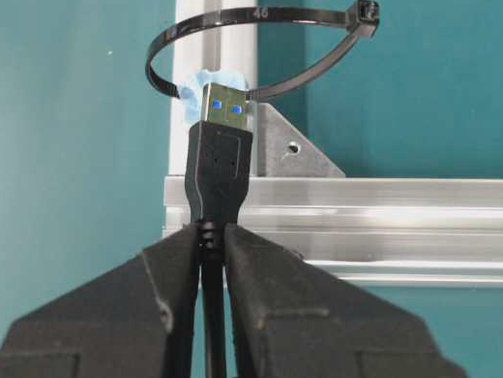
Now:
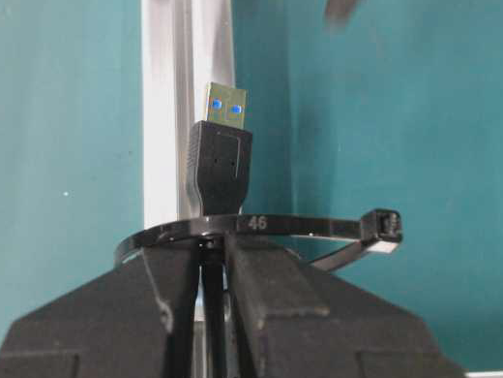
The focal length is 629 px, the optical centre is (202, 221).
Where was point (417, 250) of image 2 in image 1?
[413, 108]
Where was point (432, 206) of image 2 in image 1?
[429, 74]
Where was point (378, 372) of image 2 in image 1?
on the gripper
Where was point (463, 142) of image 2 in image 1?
[460, 23]
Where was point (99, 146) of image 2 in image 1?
[140, 20]
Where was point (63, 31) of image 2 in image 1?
out of view
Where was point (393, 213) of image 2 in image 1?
[372, 3]
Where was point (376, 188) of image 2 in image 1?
[379, 58]
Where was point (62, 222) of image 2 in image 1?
[105, 78]
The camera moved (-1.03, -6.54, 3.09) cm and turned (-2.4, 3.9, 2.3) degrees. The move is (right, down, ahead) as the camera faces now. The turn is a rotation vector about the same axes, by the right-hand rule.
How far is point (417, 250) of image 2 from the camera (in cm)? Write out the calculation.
Same point in image 1: (413, 108)
Lens distortion: small
Corrected for the turn = (413, 108) rotated by (2.4, -3.9, -2.3) degrees = (363, 76)
Disparity in y = 76 - 250 = -174 px
Pixels from centre = 76 - 221 = -145 px
Depth = (focal length * move down - pixels from centre * move ahead) / disparity = (629 * (-6.54) - (-145) * 3.09) / (-174) = (-4113.66 - (-448.05)) / (-174) = -3665.61 / (-174) = 21.1 cm
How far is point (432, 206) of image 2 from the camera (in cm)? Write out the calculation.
Same point in image 1: (429, 74)
Lens distortion: small
Corrected for the turn = (429, 74) rotated by (2.4, -3.9, -2.3) degrees = (377, 41)
Disparity in y = 41 - 206 = -165 px
Pixels from centre = 41 - 221 = -180 px
Depth = (focal length * move down - pixels from centre * move ahead) / disparity = (629 * (-6.54) - (-180) * 3.09) / (-165) = (-4113.66 - (-556.2)) / (-165) = -3557.46 / (-165) = 21.6 cm
